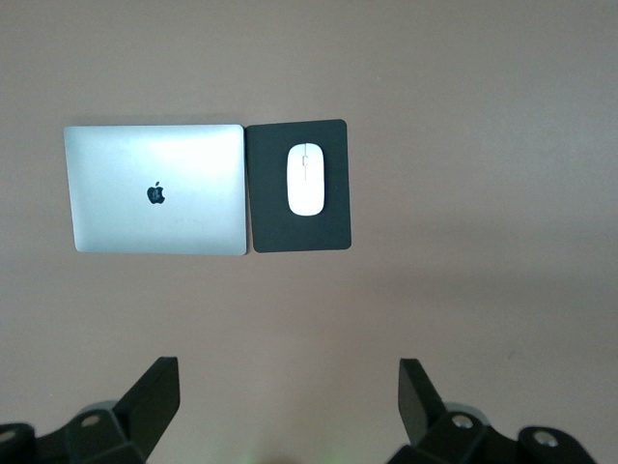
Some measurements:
Find the distance between point (340, 169) and the camera.
The camera is 0.599 meters from point (340, 169).
Please report the distance between the lens and point (98, 139).
Roughly 0.609 meters.
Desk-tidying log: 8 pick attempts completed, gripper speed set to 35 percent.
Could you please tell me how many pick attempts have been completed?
8 pick attempts
Give me the depth of the mouse near (306, 179).
Estimated at 0.589 meters.
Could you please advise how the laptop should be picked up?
Hold it firmly but gently by its edges, without pressing on the lid.
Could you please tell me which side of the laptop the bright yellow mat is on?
The mat is dark, not yellow; it's on the right
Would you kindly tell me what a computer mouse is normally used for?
Moving a pointer and clicking
